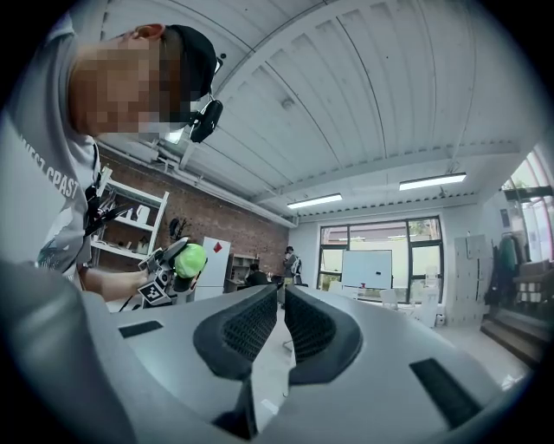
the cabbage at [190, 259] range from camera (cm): 27.6
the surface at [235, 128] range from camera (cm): 151.4
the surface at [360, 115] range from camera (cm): 107.3
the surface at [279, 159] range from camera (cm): 203.0
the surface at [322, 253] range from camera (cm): 415.1
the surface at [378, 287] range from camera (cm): 230.6
